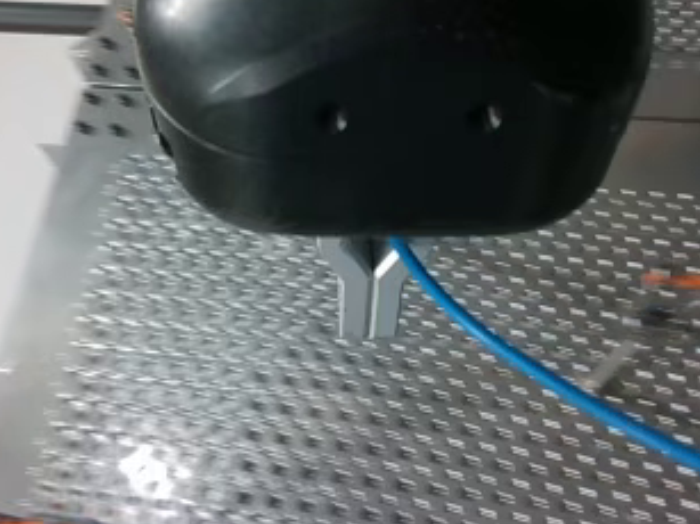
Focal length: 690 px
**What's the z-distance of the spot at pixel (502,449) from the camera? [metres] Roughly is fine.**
0.44 metres

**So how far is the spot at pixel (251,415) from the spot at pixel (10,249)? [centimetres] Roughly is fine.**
24 centimetres

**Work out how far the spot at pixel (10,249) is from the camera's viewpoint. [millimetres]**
535 millimetres

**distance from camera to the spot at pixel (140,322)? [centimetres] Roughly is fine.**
49 centimetres

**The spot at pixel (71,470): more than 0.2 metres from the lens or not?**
yes

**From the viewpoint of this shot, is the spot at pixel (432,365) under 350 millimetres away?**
no

